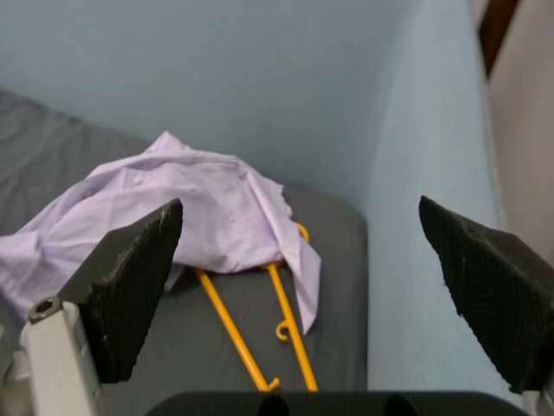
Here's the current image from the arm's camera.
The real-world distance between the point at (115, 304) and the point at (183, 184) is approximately 39.4 centimetres.
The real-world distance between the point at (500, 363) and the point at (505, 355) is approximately 0.3 centimetres.
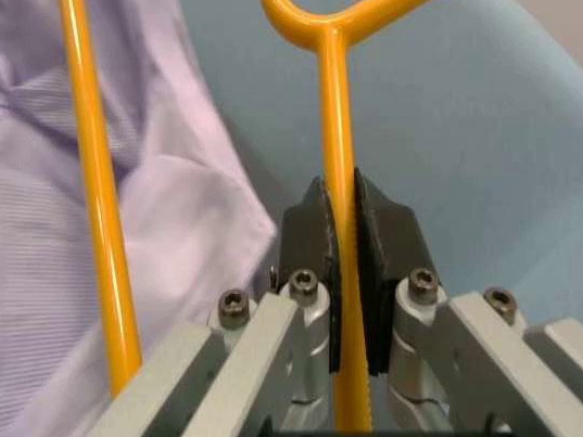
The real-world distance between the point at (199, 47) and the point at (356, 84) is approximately 25.0 centimetres.
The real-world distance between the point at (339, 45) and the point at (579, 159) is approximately 38.5 centimetres.
